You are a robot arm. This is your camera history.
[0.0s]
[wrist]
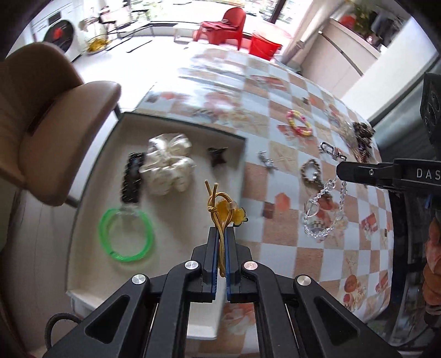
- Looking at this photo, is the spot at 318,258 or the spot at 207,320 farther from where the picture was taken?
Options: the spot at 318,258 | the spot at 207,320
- the spot at 318,258
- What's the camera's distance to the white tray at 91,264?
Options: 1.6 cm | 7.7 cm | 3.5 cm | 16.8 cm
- 16.8 cm
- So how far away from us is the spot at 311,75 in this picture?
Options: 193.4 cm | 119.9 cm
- 119.9 cm
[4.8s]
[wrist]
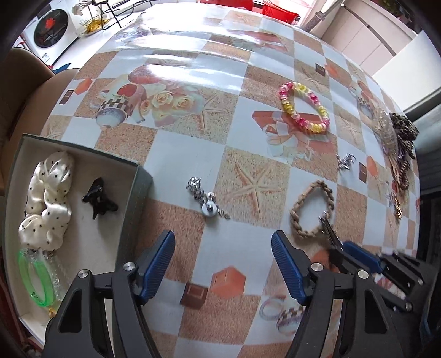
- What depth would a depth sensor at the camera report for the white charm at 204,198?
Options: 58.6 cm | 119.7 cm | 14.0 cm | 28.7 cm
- 14.0 cm
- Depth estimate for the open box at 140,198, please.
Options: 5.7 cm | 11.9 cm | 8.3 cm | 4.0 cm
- 11.9 cm
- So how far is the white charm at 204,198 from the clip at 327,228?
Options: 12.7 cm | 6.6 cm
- 12.7 cm
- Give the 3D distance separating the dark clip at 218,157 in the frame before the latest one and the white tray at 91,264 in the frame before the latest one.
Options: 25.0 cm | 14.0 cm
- 25.0 cm
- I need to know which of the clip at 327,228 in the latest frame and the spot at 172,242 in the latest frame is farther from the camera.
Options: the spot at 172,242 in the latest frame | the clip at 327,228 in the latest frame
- the clip at 327,228 in the latest frame
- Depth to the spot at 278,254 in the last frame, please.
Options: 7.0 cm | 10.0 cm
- 10.0 cm
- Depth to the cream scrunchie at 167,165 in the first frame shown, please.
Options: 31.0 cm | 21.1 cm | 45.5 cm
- 21.1 cm
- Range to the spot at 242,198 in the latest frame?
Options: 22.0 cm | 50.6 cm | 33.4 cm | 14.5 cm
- 14.5 cm
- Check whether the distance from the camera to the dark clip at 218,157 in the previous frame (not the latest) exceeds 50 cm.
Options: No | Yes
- No
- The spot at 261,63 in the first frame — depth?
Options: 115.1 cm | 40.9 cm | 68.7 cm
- 40.9 cm
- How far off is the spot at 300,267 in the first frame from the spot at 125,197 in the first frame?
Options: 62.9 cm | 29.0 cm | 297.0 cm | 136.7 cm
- 29.0 cm
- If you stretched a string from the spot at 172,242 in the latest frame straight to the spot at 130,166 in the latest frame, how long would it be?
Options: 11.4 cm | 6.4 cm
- 6.4 cm
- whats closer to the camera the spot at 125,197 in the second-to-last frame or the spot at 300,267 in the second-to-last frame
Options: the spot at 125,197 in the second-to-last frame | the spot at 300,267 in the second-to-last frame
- the spot at 125,197 in the second-to-last frame
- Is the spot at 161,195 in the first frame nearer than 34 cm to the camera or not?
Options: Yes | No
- Yes
